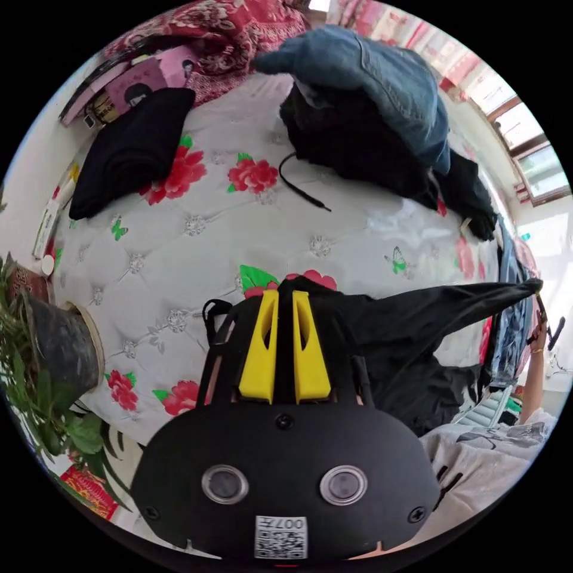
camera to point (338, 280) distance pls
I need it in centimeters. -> Around 23.1 cm.
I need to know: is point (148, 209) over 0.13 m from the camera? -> yes
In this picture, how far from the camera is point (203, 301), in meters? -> Roughly 0.202 m from the viewpoint.
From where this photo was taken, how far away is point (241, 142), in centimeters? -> About 21.7 cm.
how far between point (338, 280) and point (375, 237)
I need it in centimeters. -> Estimated: 10.2 cm.
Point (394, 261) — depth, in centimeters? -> Maybe 24.9 cm.
